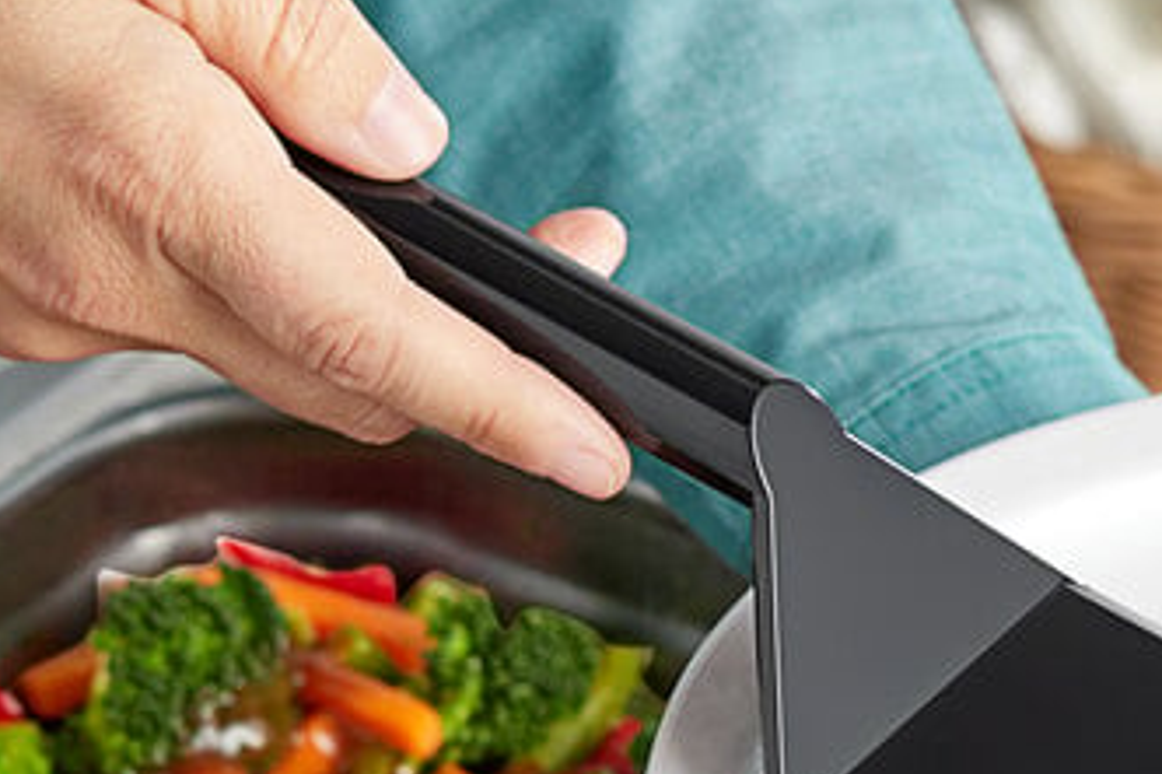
| the rolled white napkin @ x=1153, y=78 depth | 116 cm |
| lens-to-black spatula @ x=1020, y=726 distance | 76 cm |
